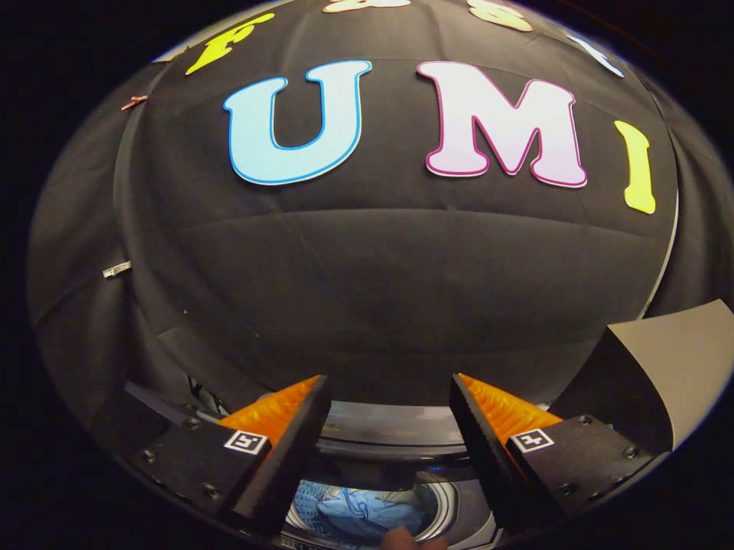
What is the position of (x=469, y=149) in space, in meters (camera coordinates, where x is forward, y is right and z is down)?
(0.301, 0.142, -0.214)

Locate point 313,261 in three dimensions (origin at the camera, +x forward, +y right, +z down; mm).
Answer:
(389, -85, -25)

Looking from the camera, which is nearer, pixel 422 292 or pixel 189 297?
pixel 422 292

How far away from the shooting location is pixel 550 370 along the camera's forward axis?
17.27 inches

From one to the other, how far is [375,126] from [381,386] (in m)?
0.542

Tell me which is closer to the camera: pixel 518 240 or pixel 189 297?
pixel 518 240

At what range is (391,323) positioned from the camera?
41.9 cm

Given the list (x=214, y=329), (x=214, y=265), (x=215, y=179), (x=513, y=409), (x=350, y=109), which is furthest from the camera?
(x=214, y=329)

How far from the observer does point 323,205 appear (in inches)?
13.96

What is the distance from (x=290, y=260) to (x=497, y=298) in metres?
0.352

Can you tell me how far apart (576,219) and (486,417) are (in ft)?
1.405

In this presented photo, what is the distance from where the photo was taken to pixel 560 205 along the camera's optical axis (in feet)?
1.017

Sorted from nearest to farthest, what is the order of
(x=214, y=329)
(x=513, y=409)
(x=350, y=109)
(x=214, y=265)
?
(x=513, y=409) < (x=350, y=109) < (x=214, y=265) < (x=214, y=329)

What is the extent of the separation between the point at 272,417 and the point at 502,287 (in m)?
0.396

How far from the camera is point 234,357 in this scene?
497 mm

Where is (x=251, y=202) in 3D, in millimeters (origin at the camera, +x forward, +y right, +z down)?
(358, -187, -133)

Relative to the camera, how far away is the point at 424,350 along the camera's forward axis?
43.5 centimetres

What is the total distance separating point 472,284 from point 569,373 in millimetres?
449

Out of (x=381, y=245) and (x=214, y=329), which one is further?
(x=214, y=329)

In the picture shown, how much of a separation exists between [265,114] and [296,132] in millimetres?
75

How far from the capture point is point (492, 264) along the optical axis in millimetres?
364

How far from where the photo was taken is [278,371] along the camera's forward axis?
0.493 m

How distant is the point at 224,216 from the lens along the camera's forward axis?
1.214 feet
